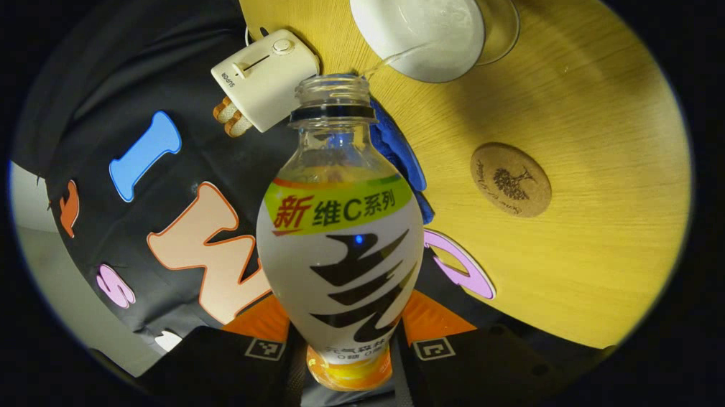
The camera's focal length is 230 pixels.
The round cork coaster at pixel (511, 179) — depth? 225 mm.
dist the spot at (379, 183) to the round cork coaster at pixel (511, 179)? 223 mm.
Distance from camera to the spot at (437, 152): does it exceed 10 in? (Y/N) Y.
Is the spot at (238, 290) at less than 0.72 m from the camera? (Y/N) Y.
